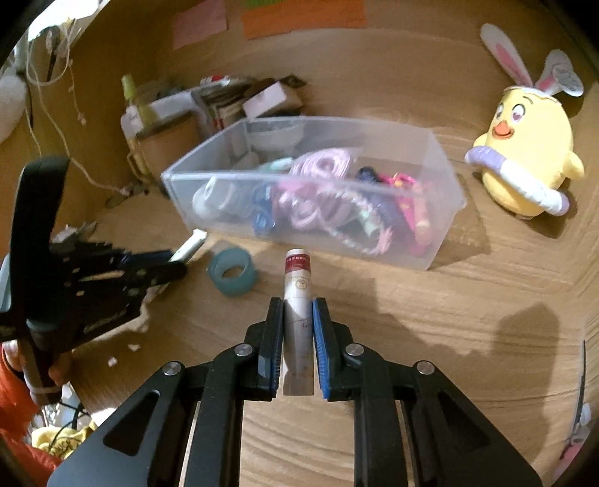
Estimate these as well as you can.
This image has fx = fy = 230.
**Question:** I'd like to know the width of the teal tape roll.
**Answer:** about 3.5 cm

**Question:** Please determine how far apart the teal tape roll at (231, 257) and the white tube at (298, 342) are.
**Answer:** about 11.0 cm

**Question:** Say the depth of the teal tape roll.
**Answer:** about 19.1 cm

